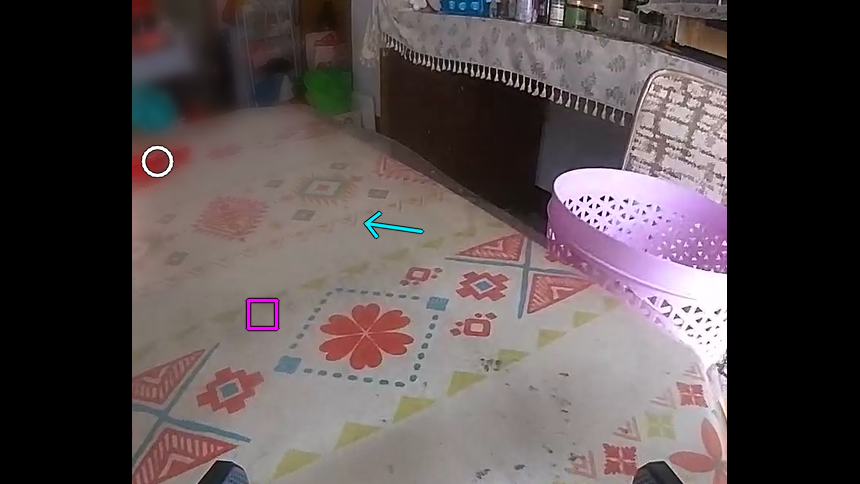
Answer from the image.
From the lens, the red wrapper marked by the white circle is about 51.1 cm away.
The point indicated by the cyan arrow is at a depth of 37.4 cm.
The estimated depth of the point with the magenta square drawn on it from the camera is 27.2 cm.
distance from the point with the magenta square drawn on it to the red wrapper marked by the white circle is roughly 37.4 cm
